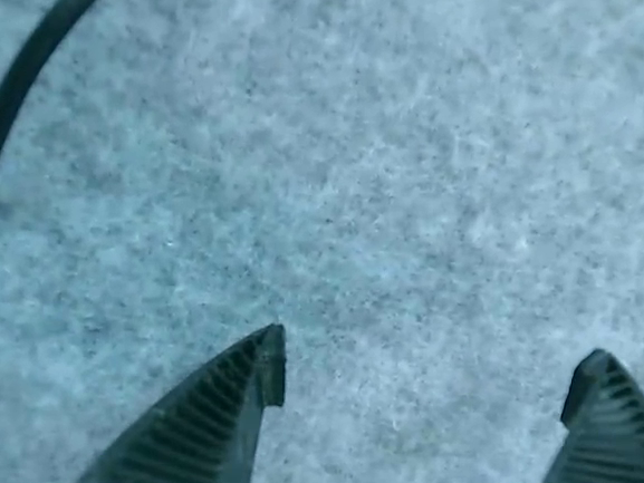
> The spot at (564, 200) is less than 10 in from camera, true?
Yes
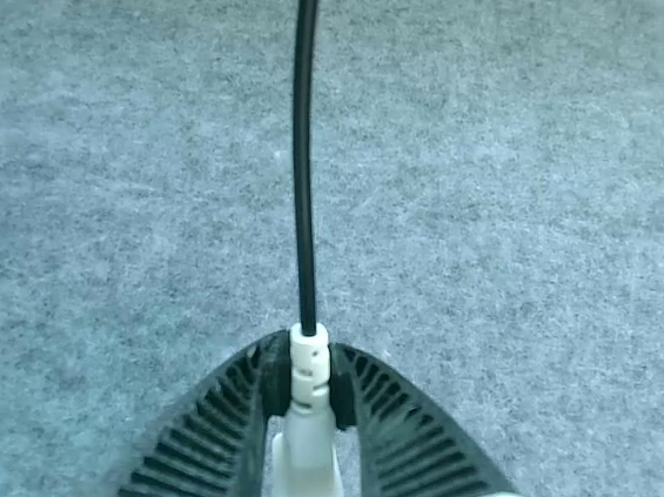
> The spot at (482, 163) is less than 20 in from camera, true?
Yes
